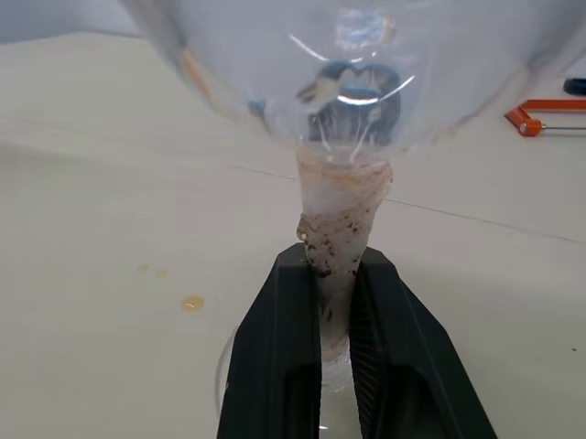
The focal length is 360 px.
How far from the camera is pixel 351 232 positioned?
70mm

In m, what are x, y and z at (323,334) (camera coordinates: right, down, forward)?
(0.008, 0.026, 0.081)

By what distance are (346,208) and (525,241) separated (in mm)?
184

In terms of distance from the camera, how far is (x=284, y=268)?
0.248ft

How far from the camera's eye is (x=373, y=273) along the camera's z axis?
0.077 m

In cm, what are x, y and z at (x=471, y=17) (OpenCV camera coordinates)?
(5.5, -6.0, 10.5)

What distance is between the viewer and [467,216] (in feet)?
0.719

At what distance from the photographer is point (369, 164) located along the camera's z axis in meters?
0.061

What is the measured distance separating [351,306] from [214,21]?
0.077 metres

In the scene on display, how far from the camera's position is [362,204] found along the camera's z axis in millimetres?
67

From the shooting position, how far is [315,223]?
0.071 meters

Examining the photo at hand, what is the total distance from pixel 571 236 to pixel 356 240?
0.665 feet

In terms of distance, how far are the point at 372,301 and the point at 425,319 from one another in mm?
10

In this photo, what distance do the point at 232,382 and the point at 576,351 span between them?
0.496 feet

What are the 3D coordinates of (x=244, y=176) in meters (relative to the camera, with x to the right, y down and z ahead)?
(-0.029, -0.030, 0.249)

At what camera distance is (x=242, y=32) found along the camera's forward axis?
9.1 centimetres

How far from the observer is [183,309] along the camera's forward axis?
0.155 metres
